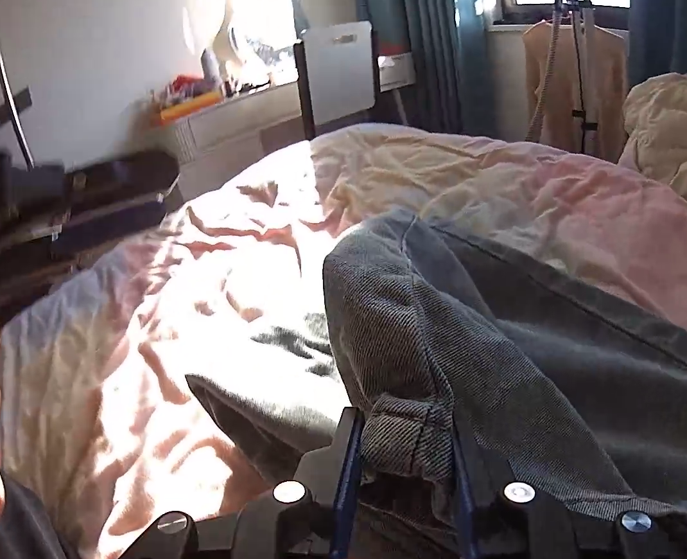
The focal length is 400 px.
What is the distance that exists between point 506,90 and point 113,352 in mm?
1675

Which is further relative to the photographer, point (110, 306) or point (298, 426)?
point (110, 306)

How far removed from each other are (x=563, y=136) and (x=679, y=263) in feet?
3.814

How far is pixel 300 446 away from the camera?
17.5cm

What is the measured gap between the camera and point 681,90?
25.16 inches

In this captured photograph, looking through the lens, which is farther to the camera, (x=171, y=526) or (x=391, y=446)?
(x=391, y=446)

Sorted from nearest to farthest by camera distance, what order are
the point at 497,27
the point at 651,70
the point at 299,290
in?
the point at 299,290 < the point at 651,70 < the point at 497,27

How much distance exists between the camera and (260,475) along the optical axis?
0.728 feet

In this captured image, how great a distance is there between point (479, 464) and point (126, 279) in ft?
1.711

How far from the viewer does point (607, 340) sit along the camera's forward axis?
0.697 ft

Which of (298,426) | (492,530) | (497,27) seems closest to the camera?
(492,530)

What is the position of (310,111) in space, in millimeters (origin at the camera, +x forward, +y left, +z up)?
(1222, 123, 557)

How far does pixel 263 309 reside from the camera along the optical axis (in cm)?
35.2

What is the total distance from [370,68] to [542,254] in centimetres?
121.9

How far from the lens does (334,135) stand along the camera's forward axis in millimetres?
701

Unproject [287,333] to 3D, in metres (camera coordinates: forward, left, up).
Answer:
(0.242, 0.035, -0.033)

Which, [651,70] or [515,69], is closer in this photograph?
[651,70]

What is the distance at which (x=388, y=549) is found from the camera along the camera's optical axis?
145mm

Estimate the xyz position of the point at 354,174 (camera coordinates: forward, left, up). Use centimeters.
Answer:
(56.7, -1.3, 15.5)

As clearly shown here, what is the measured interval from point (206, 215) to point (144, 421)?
1.167ft

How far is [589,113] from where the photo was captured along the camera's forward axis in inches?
38.95

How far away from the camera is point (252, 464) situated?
0.721ft

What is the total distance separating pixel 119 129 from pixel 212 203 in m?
1.130
